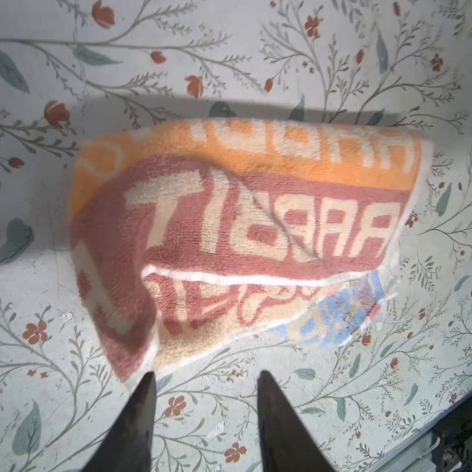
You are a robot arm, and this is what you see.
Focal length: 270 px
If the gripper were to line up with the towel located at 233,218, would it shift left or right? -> Right, I think.
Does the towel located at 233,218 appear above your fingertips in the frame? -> Yes.
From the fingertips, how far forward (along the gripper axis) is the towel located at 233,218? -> Still 0.06 meters.
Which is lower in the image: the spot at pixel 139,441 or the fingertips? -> The spot at pixel 139,441 is lower in the image.
